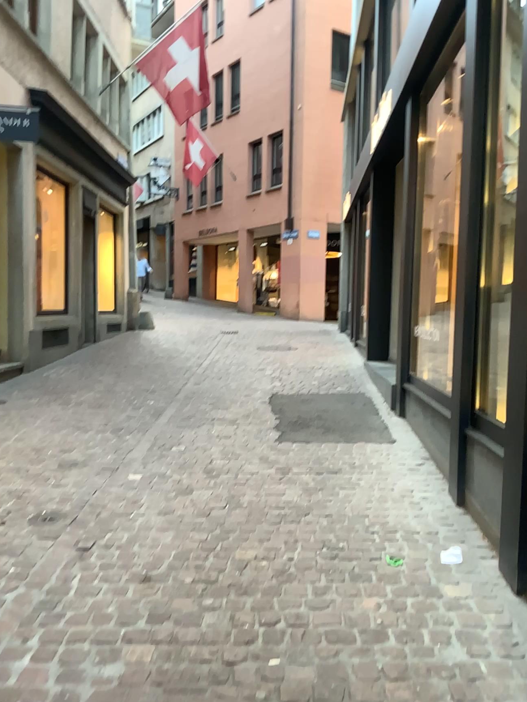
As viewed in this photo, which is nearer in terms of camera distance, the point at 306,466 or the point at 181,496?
the point at 181,496

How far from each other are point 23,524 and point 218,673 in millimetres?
1704

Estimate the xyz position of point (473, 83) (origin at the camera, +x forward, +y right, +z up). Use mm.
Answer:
(3463, 1125, 1432)

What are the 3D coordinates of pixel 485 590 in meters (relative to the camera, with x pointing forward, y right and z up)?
(2.68, 0.93, -1.00)

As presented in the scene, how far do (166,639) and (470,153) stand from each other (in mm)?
2784

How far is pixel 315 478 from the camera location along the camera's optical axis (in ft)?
13.7

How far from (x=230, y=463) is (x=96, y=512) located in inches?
45.8

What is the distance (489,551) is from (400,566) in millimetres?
477

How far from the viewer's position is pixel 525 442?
2.48 meters

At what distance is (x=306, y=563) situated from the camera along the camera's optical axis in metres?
2.95

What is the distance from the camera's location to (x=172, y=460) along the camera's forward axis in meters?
4.61

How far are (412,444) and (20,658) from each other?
335 cm

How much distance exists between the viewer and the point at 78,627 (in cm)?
243

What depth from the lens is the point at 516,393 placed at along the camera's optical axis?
2519mm

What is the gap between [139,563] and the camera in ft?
9.74

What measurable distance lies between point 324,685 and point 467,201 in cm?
246

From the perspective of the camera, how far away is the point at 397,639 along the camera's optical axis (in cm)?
233

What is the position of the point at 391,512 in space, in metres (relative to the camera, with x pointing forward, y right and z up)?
(3.57, 0.71, -0.89)

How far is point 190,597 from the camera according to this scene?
8.72 feet
